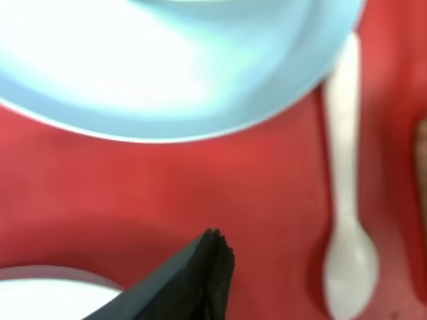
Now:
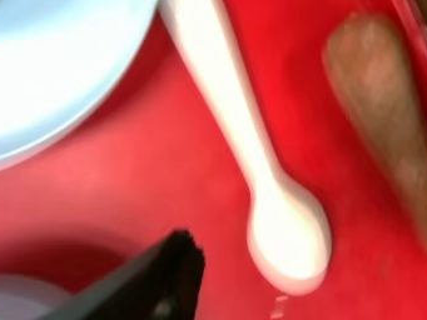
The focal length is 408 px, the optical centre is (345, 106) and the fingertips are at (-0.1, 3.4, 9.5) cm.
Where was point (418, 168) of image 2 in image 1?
out of view
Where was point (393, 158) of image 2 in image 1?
out of view
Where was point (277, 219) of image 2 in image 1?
[347, 257]
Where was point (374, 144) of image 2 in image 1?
out of view
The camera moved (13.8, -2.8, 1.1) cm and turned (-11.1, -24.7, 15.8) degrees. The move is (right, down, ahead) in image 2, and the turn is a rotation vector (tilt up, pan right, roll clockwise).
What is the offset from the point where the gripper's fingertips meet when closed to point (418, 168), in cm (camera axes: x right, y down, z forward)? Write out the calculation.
Match in image 1: out of view, so can't triangulate
Depth by eye: about 18.1 cm
Right of the camera = (x - centre x) * depth / focal length = (418 - 345) * 18.1 / 408 = 3.2 cm
Down from the camera = (y - centre y) * depth / focal length = (168 - 106) * 18.1 / 408 = 2.8 cm
Offset = (right, down, depth) - fingertips = (3.2, 2.8, 18.1) - (-0.1, 3.4, 9.5) = (3.3, -0.6, 8.6) cm
Would the fingertips close on that exact spot? no
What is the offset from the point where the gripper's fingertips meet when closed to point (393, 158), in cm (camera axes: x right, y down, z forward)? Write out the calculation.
Match in image 1: out of view, so can't triangulate
Depth by eye: about 17.9 cm
Right of the camera = (x - centre x) * depth / focal length = (393 - 345) * 17.9 / 408 = 2.1 cm
Down from the camera = (y - centre y) * depth / focal length = (158 - 106) * 17.9 / 408 = 2.3 cm
Offset = (right, down, depth) - fingertips = (2.1, 2.3, 17.9) - (-0.1, 3.4, 9.5) = (2.2, -1.1, 8.4) cm
Would the fingertips close on that exact spot? no
